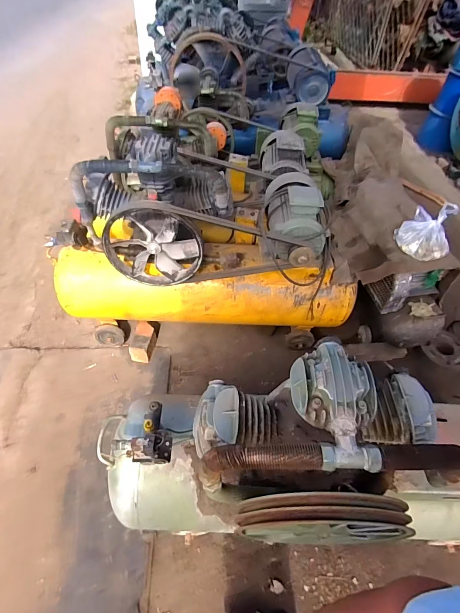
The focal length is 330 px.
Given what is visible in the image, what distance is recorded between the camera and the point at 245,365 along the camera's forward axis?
1701mm

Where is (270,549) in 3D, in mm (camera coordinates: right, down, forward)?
(145, 864, 1185)

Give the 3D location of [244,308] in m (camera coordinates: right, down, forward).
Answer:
(0.063, 0.007, 1.477)

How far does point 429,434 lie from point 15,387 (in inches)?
64.29

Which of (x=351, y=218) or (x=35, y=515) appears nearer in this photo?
(x=35, y=515)

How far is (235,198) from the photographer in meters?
1.75

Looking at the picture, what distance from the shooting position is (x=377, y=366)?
1587 mm

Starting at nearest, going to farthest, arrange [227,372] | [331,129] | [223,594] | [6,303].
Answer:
[223,594] < [227,372] < [6,303] < [331,129]

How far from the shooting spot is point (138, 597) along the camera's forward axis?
3.548 feet

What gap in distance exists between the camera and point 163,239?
3.883ft

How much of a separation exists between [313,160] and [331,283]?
0.95m

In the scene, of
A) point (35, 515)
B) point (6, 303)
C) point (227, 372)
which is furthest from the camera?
point (6, 303)

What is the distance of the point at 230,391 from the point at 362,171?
5.459ft

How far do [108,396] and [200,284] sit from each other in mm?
678

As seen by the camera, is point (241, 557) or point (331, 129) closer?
point (241, 557)

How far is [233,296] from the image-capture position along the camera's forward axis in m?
1.46

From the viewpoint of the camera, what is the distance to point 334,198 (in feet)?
5.79

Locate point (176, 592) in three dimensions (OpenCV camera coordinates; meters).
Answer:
(-0.179, 0.957, 1.114)

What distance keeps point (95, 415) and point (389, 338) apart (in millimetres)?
1396

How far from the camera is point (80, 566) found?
1.13 m

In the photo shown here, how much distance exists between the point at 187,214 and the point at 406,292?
0.96m

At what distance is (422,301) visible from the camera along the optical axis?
4.894ft
